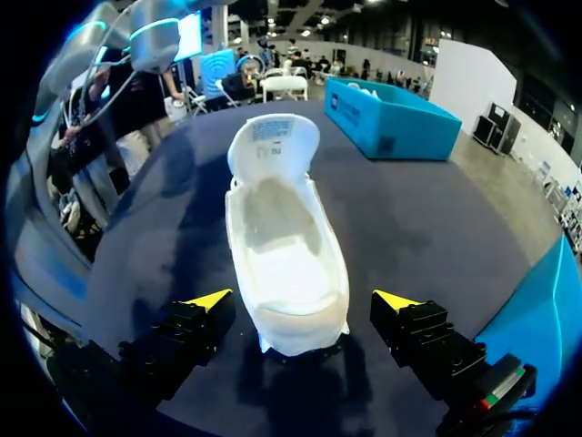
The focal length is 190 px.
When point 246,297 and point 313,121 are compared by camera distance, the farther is point 313,121.
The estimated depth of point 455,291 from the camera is 19.9 cm.
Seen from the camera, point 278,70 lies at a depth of 226.2 cm.
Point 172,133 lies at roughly 58.5 cm from the camera.
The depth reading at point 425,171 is 38.8 cm.
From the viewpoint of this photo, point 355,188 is 33.3 cm away.
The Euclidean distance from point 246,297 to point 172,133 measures 80.2 cm.
